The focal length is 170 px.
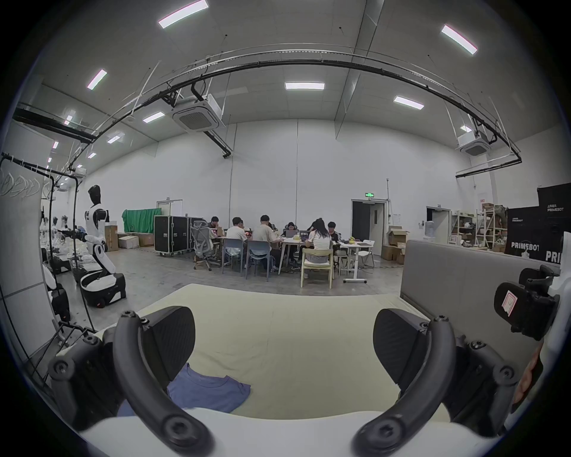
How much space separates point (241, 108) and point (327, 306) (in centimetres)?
678.6

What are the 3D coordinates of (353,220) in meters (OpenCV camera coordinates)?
(2.750, -0.376, 6.499)

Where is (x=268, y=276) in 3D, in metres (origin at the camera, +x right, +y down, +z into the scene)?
(-0.355, 0.992, 3.473)

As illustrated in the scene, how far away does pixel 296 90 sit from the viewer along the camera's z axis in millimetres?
4243

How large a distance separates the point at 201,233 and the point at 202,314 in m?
2.99

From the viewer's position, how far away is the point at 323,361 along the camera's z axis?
59.4 cm

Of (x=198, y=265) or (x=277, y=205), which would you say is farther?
(x=277, y=205)

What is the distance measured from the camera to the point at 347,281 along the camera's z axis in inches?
123.03

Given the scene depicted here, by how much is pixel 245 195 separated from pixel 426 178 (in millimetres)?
7767

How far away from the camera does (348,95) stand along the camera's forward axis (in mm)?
3585

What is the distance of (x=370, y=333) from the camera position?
769 millimetres

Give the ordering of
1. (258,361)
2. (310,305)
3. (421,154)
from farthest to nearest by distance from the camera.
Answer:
(421,154) > (310,305) > (258,361)

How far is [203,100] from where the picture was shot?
2343 mm

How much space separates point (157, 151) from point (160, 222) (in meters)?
5.20

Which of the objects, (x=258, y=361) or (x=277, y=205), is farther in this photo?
(x=277, y=205)

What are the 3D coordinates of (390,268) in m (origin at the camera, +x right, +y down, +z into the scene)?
(2.961, 1.107, 4.150)

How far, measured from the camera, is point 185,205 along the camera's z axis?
6389 millimetres

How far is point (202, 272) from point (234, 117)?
6.02m

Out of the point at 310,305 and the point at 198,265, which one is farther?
the point at 198,265

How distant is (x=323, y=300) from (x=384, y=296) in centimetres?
58.3

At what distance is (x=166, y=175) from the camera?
6.46 m

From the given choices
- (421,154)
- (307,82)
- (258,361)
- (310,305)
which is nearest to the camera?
(258,361)

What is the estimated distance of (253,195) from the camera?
614.0 centimetres
